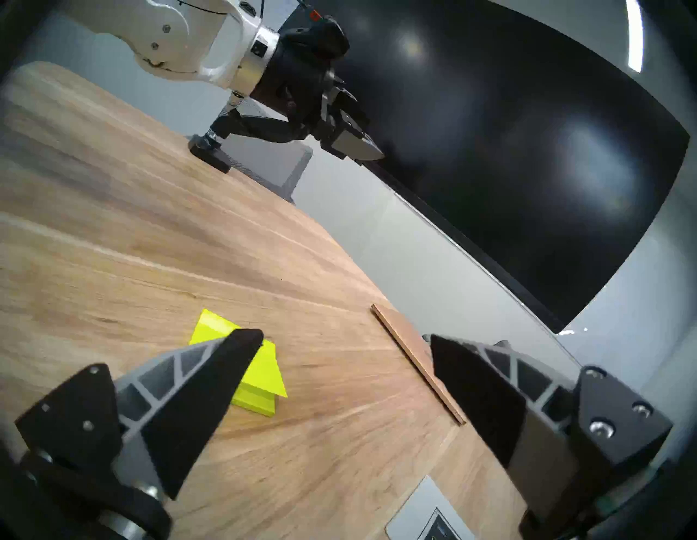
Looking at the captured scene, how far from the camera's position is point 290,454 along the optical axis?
0.587ft

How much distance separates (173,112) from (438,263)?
2524mm

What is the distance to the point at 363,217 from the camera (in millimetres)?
3298

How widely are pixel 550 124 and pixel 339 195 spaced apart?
2.768 metres

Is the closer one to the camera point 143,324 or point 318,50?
point 143,324

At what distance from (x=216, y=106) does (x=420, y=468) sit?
2.059m

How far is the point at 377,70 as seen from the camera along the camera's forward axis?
1.392 feet

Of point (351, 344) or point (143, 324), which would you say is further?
point (351, 344)

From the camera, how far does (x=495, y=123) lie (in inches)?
13.12

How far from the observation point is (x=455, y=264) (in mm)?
2553

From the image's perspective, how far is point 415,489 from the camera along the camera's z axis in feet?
0.768

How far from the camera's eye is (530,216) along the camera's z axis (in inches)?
12.19

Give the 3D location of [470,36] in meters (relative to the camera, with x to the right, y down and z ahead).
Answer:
(0.196, -0.354, 0.349)

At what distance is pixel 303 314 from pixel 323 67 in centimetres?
29.6

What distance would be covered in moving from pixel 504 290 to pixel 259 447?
2572 mm

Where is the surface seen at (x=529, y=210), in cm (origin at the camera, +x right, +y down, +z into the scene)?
(23.2, -6.6, 31.1)

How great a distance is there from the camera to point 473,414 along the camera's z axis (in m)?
0.081

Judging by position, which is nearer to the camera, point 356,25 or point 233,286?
point 233,286

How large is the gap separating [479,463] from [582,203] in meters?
0.422

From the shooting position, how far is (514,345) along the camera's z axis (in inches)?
82.03

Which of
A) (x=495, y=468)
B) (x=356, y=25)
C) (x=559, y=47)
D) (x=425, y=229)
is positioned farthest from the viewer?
(x=425, y=229)

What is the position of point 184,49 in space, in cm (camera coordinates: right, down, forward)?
(-14.4, -19.2, 19.7)

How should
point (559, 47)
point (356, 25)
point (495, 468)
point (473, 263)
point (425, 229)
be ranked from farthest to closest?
point (425, 229) > point (473, 263) > point (356, 25) > point (495, 468) > point (559, 47)
